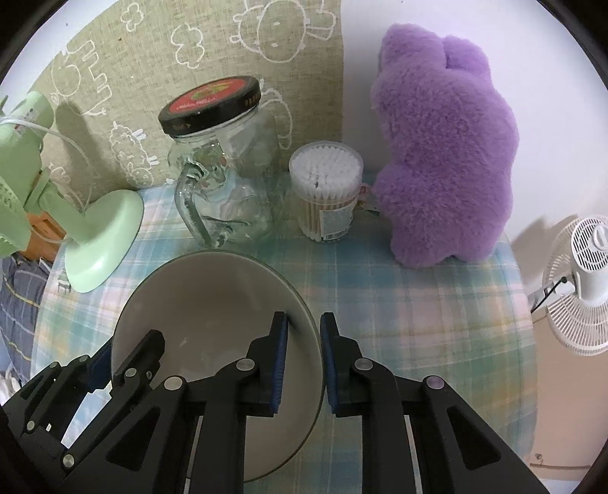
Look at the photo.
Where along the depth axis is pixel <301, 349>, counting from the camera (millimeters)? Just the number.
107
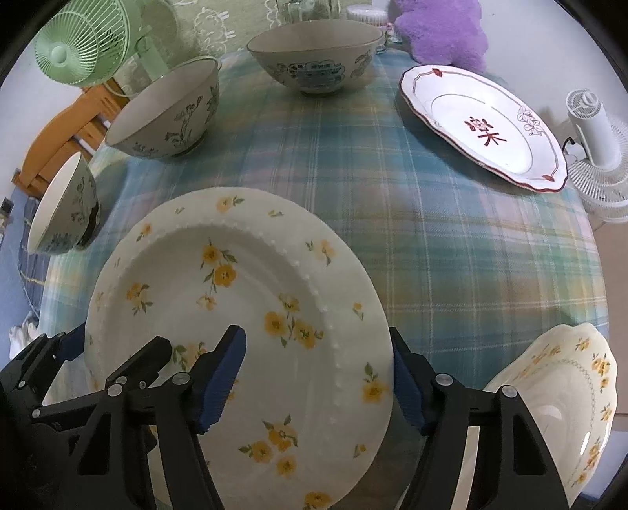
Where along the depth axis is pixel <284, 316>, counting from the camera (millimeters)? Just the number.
122
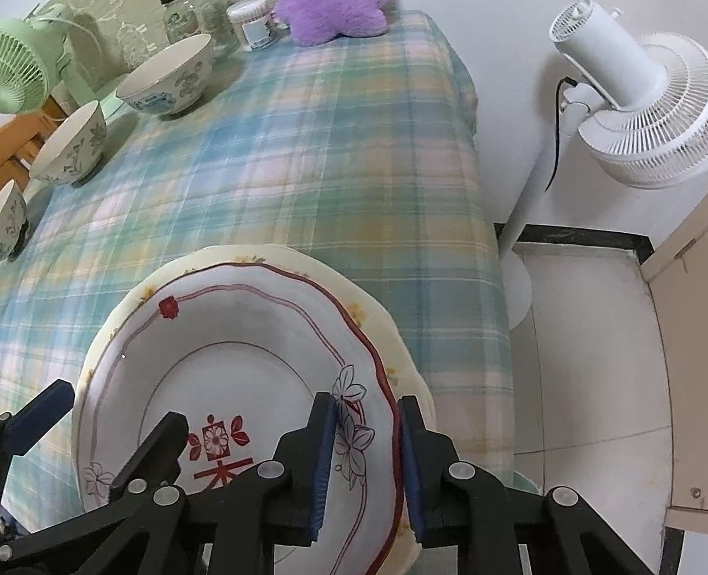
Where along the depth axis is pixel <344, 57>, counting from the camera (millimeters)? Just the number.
329
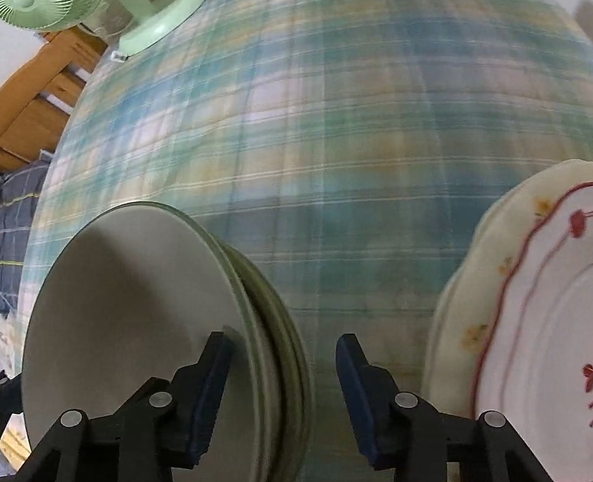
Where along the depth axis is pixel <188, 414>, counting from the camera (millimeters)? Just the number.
68
